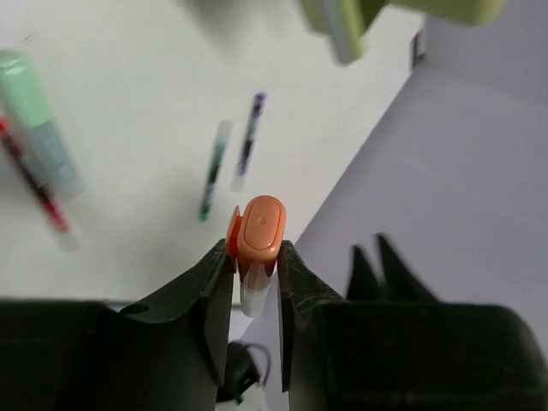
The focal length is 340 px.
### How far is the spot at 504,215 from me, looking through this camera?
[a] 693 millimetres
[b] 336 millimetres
a

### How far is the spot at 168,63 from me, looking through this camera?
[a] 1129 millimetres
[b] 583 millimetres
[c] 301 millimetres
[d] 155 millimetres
c

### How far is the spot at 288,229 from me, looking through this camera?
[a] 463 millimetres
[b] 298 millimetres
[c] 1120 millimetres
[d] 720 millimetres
d

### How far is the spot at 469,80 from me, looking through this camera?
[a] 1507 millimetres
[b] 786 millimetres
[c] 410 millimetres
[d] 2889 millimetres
b

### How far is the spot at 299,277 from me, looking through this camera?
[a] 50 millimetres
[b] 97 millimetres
b

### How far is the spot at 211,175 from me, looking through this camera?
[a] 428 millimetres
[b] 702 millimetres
a

